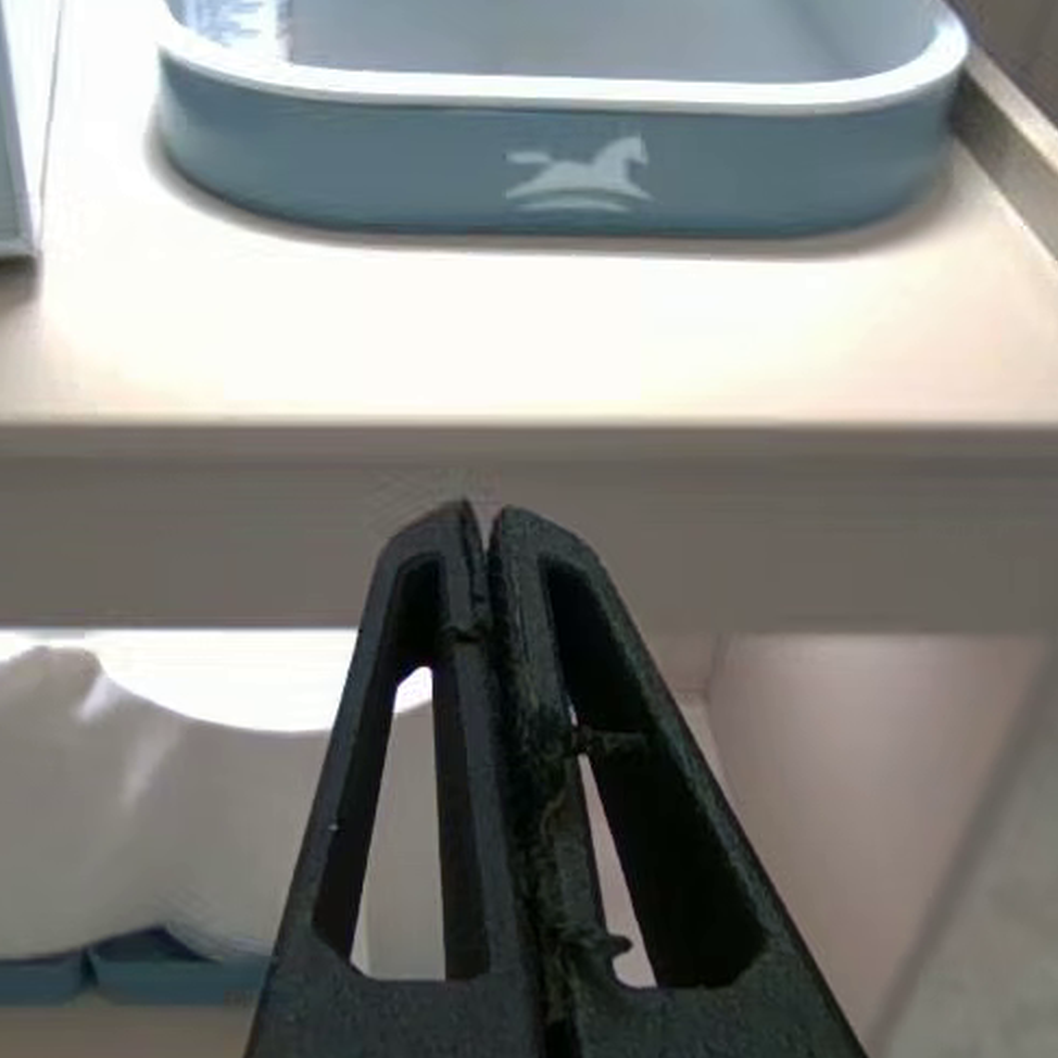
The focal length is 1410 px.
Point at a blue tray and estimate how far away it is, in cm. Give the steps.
Pixel: (570, 177)
Opposite edges: (158, 35), (966, 49)
Size in the image = sqrt((966 - 158)^2 + (49 - 35)^2) = 808 px
Real size ≈ 31.6 cm
Distance from the camera = focal length * real size / size in the image = 1410 * 31.6 / 808 = 55.1 cm
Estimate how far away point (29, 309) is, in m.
0.50
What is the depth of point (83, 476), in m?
0.46
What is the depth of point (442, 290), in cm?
51.5
